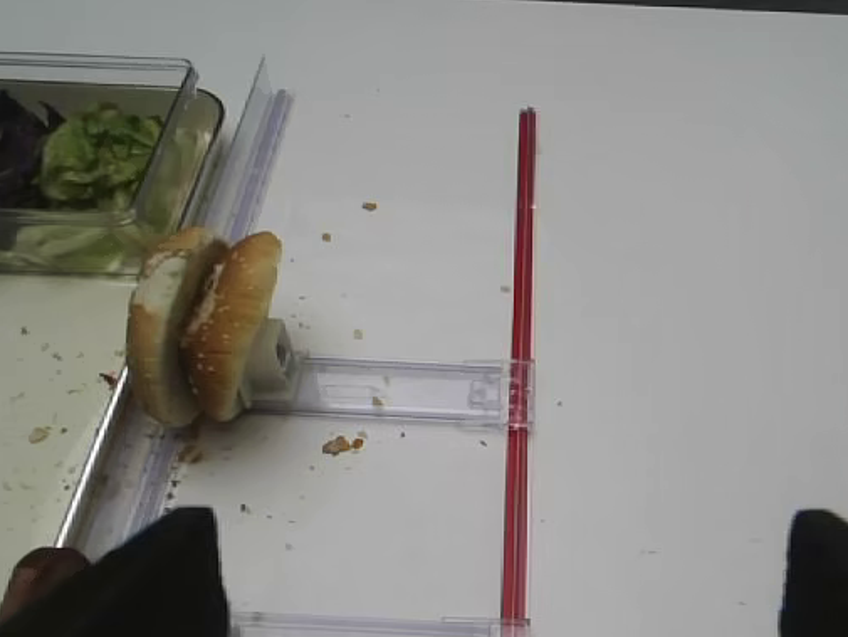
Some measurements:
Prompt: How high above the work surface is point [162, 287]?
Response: 0.085 metres.

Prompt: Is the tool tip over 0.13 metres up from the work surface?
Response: Yes.

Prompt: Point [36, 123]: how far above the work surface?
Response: 0.022 metres.

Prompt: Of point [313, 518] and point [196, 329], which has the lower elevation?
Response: Point [313, 518].

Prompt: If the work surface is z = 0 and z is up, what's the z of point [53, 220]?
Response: 0.035 metres.

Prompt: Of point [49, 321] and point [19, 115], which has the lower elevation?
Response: Point [49, 321].

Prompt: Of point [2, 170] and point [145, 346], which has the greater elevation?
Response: Point [145, 346].

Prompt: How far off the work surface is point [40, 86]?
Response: 0.033 metres.

